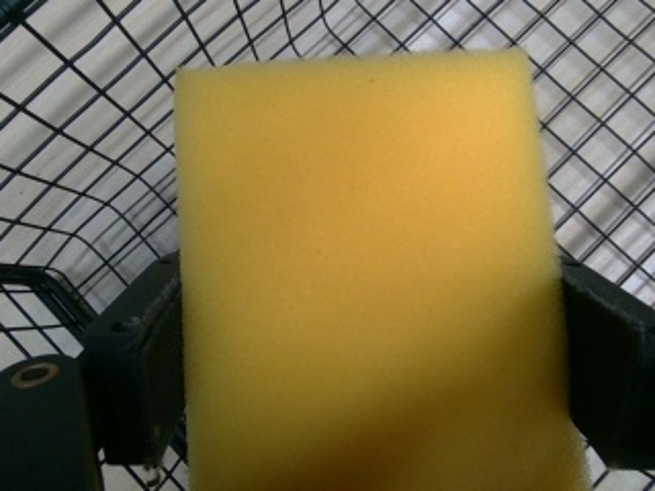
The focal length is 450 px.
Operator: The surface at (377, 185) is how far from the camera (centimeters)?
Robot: Around 7.2 cm.
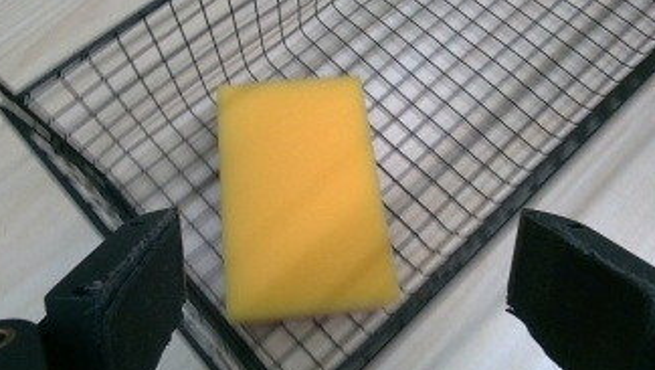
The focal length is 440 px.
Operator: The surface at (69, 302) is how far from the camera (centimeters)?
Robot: Around 6.0 cm.
